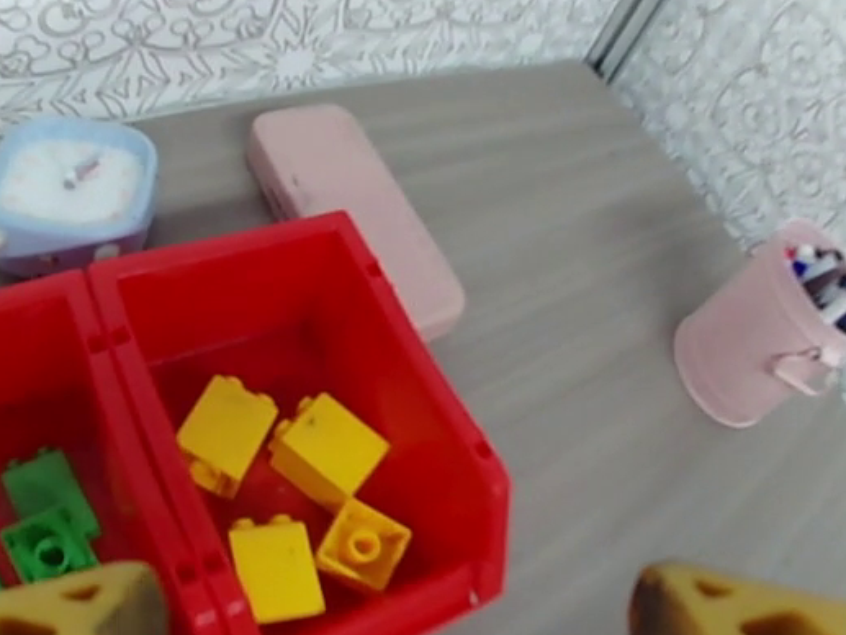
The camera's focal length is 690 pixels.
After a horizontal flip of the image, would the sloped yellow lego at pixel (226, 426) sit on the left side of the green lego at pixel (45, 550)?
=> yes
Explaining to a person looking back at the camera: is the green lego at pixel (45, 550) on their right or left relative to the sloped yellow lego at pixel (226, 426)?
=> right
